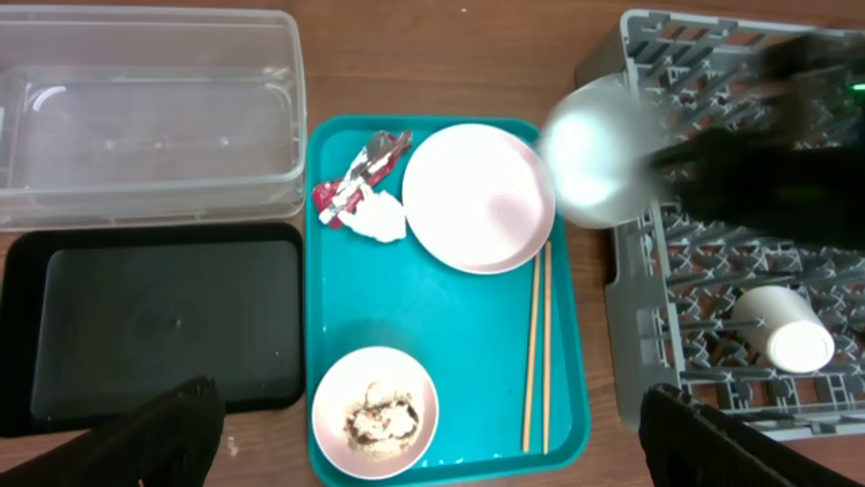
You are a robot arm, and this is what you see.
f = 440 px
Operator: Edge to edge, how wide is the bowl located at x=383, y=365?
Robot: 120 mm
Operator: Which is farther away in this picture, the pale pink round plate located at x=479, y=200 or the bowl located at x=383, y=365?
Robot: the pale pink round plate
